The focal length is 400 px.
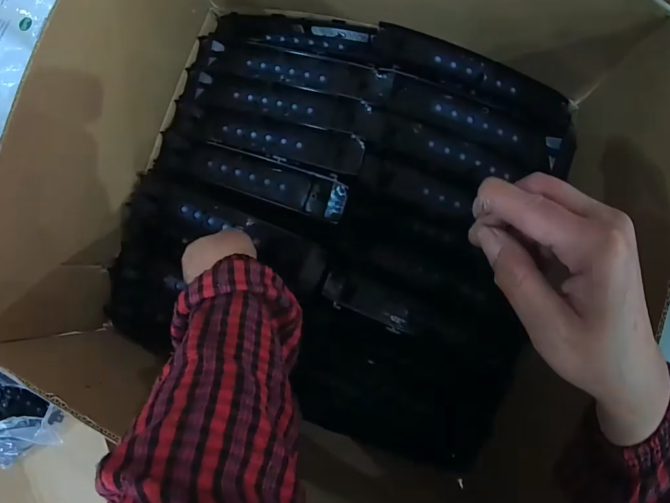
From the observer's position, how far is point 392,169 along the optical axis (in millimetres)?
476

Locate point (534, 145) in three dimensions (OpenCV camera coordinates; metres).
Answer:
(0.270, -0.132, 0.468)

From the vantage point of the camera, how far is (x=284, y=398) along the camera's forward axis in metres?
0.234

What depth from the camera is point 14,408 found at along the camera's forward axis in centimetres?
48.5

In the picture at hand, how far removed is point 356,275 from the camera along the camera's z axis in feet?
1.535

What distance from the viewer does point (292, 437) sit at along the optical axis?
22.7 cm

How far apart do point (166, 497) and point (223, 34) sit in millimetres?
585

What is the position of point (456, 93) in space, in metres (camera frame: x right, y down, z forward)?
(0.165, -0.195, 0.473)

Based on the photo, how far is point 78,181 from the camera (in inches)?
14.48

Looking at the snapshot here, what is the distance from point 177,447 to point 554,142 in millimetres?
527

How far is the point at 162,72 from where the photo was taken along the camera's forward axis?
1.500 ft

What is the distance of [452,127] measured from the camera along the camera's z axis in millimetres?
478

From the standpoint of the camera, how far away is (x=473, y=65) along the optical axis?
0.464 meters

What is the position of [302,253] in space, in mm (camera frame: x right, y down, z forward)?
(-33, 2, 407)
